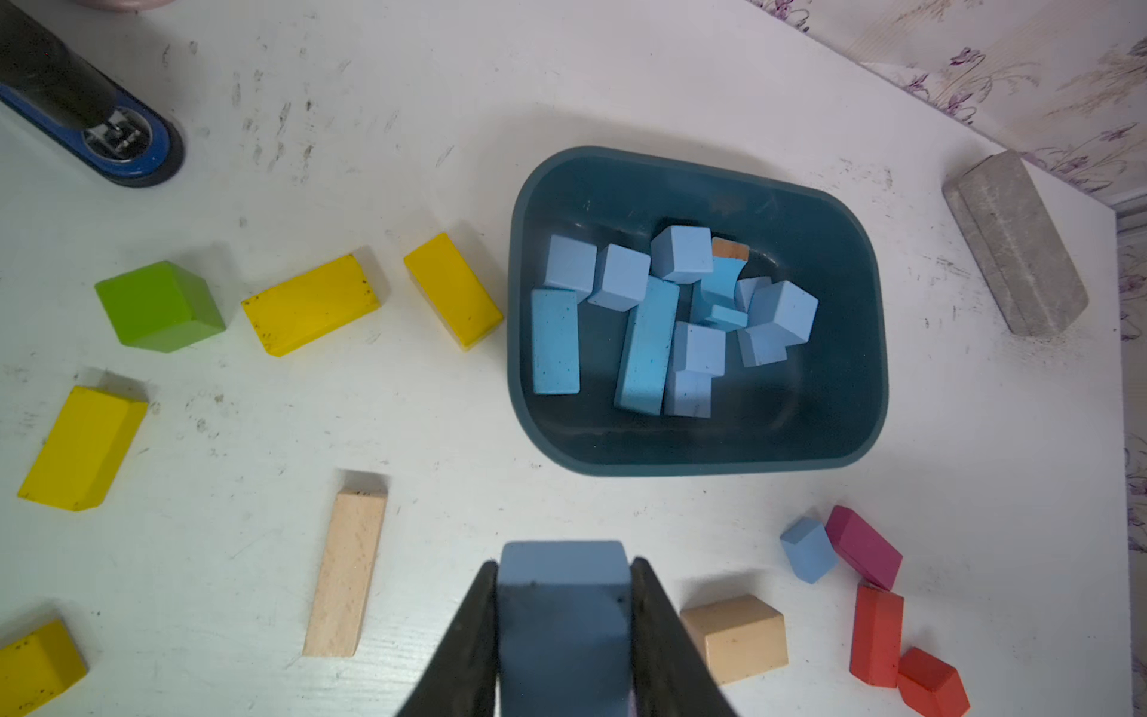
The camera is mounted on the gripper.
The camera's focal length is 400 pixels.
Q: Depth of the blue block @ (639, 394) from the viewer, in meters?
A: 0.26 m
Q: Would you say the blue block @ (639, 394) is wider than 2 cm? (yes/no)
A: Yes
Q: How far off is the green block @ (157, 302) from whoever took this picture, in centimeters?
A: 19 cm
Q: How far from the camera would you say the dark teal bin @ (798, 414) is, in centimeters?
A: 31 cm
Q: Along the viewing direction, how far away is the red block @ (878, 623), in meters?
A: 0.30 m
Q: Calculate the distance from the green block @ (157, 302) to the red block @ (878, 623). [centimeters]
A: 49 cm
